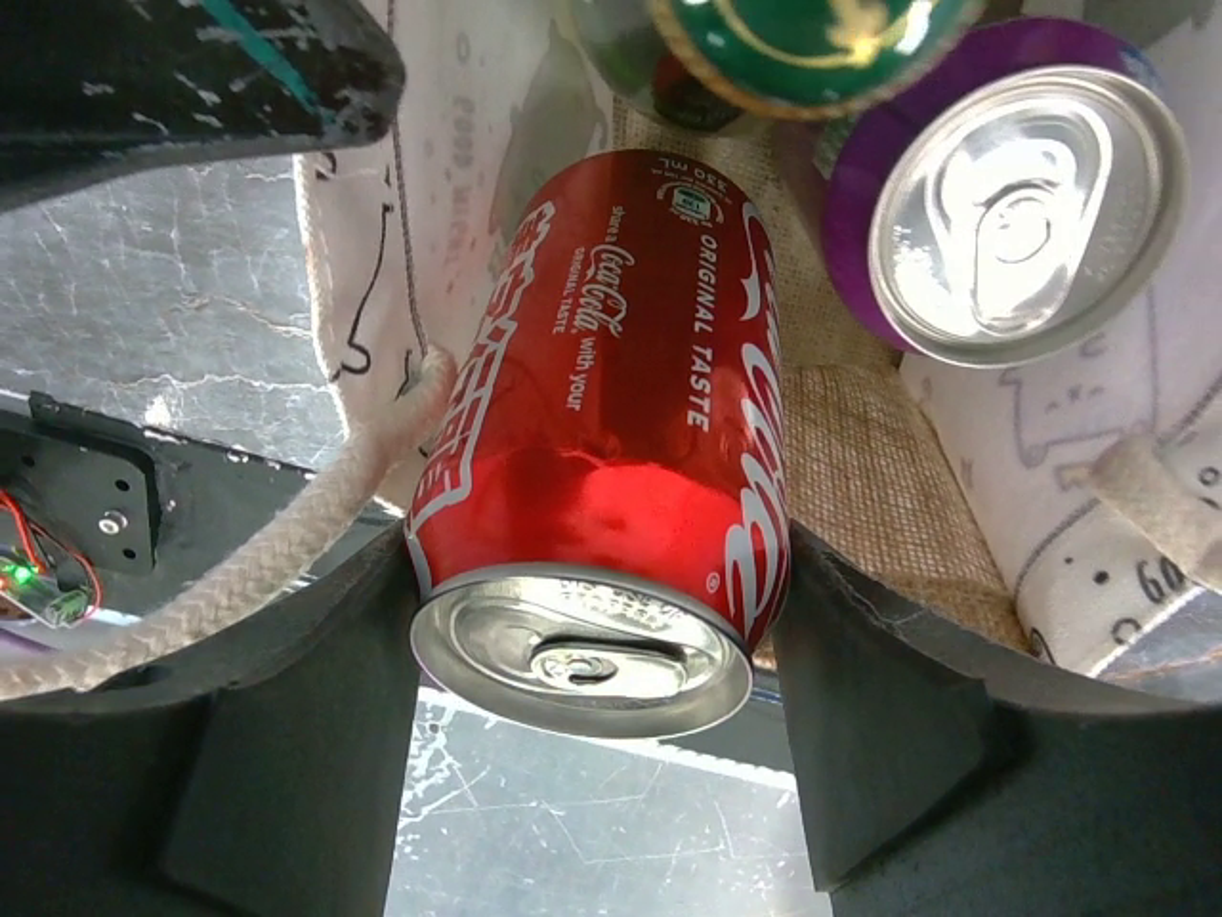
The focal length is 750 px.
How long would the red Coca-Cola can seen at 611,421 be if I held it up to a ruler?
0.116 m
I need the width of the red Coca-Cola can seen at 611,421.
0.058 m
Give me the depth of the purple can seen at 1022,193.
0.131 m
